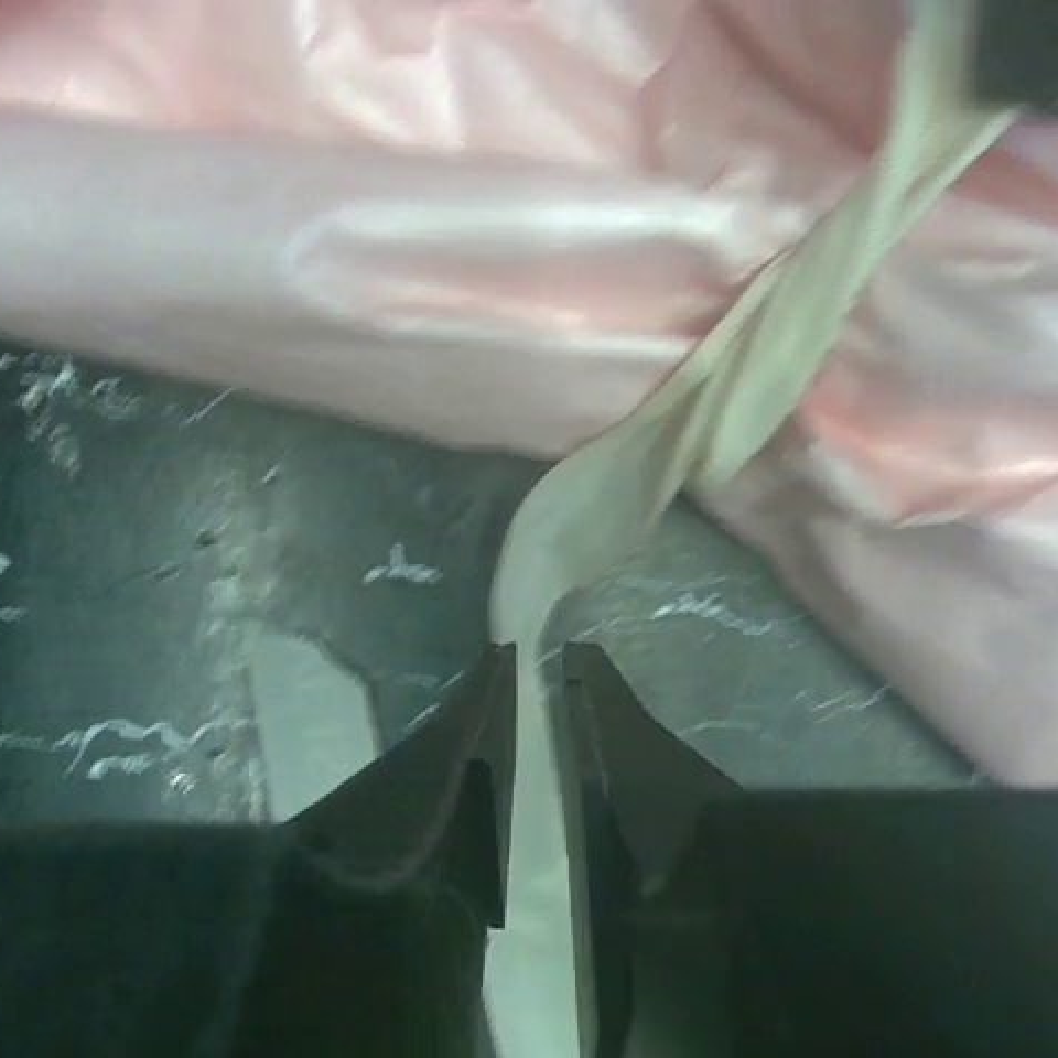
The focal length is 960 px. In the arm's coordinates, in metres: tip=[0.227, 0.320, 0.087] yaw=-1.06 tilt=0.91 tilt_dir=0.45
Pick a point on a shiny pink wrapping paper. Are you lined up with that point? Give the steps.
Shiny pink wrapping paper: at (402, 210)
Spot straight below the gripper: (514, 632)
Gap right in the picture ≈ -0.021 m
Gap up in the picture ≈ 0.074 m
Picture right, in the arm's axes = (cos(yaw), sin(yaw)) = (cos(-1.06), sin(-1.06)) = (0.489, -0.872)
Picture up, in the arm's axes = (-sin(yaw), cos(yaw)) = (0.872, 0.489)
Move = gap right × picture right + gap up × picture up = -0.021 × (0.489, -0.872) + 0.074 × (0.872, 0.489) = (0.054, 0.054) m
Goal = tip + move = (0.227, 0.320) + (0.054, 0.054) = (0.281, 0.374) m
Distance to move = √(0.054² + 0.054²) = 0.076 m
Lined up (within 0.02 m)? 0.076 ≥ 0.02, so no
